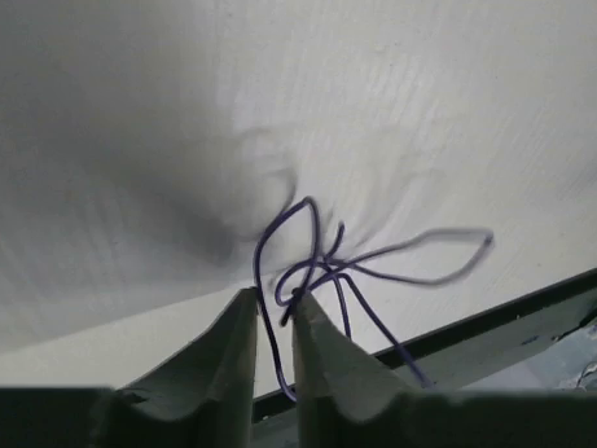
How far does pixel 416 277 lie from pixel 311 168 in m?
0.108

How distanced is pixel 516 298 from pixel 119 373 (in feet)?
0.803

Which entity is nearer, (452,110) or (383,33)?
(383,33)

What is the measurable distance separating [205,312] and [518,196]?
0.124 meters

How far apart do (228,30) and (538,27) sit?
3.04 inches

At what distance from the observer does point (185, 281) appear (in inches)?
5.57

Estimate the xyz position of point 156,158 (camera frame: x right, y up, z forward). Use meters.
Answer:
(-0.029, 0.013, 0.101)

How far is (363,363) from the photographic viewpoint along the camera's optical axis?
0.089 meters

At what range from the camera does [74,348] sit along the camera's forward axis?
0.144 metres

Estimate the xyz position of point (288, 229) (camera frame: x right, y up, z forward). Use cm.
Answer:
(-0.3, -0.2, 14.3)

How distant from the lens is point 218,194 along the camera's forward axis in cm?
11.8

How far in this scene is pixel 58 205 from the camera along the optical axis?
0.099 metres

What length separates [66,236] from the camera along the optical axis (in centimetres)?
10.7

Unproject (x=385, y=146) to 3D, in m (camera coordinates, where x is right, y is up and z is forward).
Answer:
(0.022, 0.020, 0.132)

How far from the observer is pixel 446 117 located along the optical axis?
133 mm

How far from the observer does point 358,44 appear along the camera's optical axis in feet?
0.332

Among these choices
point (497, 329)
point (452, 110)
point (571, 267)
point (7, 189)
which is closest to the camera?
point (7, 189)

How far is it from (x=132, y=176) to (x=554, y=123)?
13.0 cm

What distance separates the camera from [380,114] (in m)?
0.121

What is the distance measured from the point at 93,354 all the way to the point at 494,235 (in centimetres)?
16.1

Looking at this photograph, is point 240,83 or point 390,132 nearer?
point 240,83

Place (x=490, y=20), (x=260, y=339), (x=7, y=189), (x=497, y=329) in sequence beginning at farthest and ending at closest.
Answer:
1. (x=497, y=329)
2. (x=260, y=339)
3. (x=490, y=20)
4. (x=7, y=189)

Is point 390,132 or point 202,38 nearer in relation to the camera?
point 202,38
